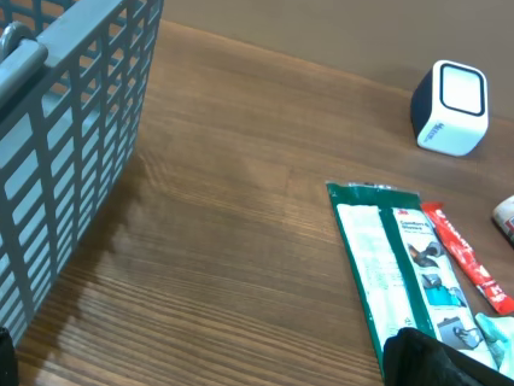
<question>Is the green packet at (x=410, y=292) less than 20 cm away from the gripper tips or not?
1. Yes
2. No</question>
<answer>2.</answer>
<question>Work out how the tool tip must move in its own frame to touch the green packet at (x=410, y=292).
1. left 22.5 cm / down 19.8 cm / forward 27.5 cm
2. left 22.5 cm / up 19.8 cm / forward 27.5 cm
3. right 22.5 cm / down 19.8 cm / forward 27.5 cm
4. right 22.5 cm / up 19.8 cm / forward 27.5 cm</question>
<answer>3.</answer>
